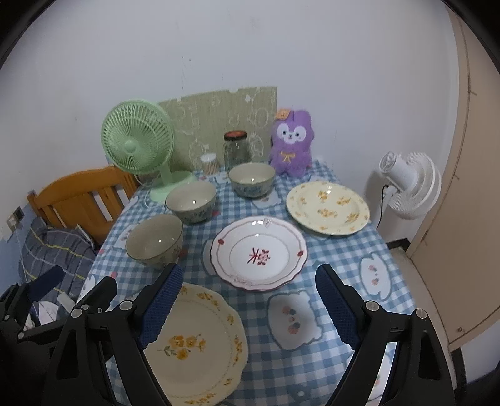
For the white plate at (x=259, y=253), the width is 17.3 cm.
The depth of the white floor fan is 51.3 cm.
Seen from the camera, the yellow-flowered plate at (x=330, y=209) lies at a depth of 45.2 cm.
